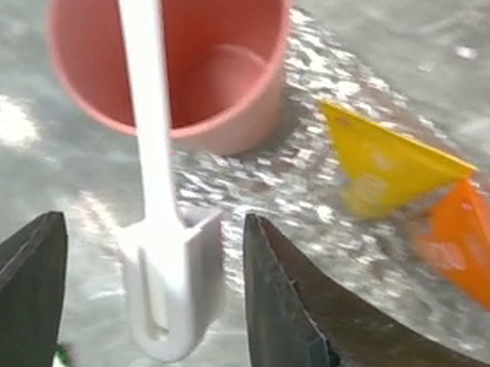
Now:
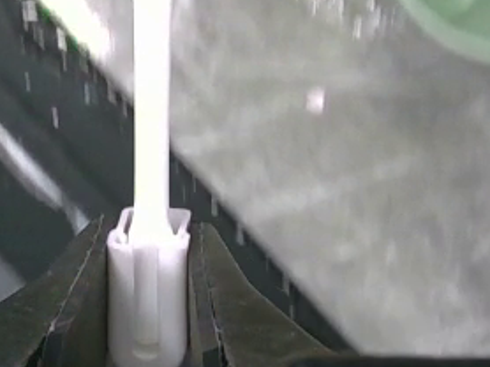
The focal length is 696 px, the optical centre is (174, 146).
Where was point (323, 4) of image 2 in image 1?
out of view
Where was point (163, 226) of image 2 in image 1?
moved
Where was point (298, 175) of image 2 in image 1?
out of view
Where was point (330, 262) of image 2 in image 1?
out of view
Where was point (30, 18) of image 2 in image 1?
out of view
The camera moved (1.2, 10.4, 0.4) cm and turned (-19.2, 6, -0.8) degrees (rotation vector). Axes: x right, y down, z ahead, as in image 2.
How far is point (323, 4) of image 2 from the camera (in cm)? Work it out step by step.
Match in image 1: out of view, so can't triangulate
Depth by eye ≈ 35.3 cm
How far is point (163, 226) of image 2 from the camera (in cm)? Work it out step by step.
Match in image 1: it moved, so can't triangulate
Depth by eye ≈ 12.8 cm
